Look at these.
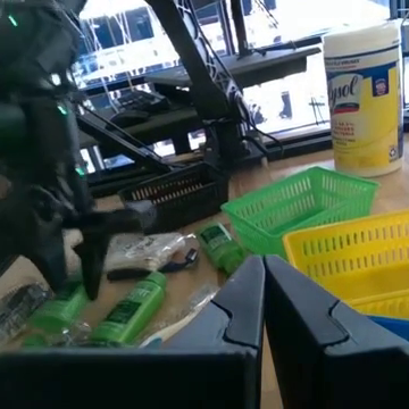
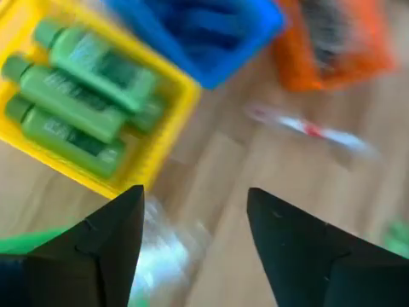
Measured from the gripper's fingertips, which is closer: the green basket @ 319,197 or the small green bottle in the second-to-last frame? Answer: the small green bottle
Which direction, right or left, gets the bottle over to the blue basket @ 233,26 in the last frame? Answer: right
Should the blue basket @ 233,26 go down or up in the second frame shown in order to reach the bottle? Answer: down
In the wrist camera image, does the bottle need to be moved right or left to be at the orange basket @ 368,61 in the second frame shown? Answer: right
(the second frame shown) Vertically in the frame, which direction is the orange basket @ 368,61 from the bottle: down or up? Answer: up
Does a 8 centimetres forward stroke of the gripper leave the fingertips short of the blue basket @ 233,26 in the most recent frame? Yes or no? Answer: yes
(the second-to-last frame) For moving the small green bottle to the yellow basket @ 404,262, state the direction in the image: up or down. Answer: up
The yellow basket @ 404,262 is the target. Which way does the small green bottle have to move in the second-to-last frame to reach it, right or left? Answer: right
